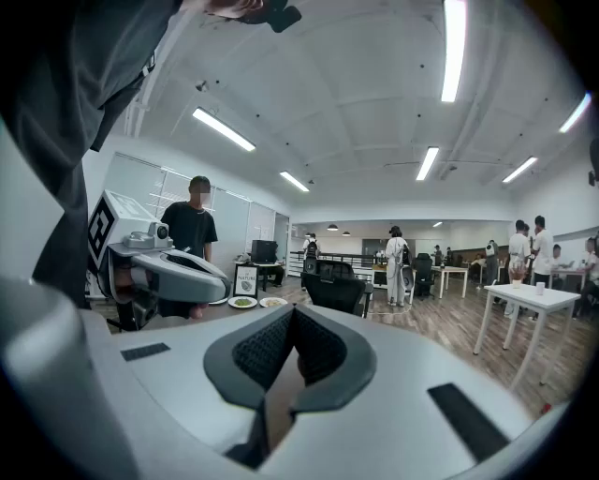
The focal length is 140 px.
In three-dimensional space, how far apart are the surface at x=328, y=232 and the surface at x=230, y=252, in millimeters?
Close to 4451 millimeters.
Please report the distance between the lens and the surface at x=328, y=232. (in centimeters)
Depth: 644.5 centimeters.
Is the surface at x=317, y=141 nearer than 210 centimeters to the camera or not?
no
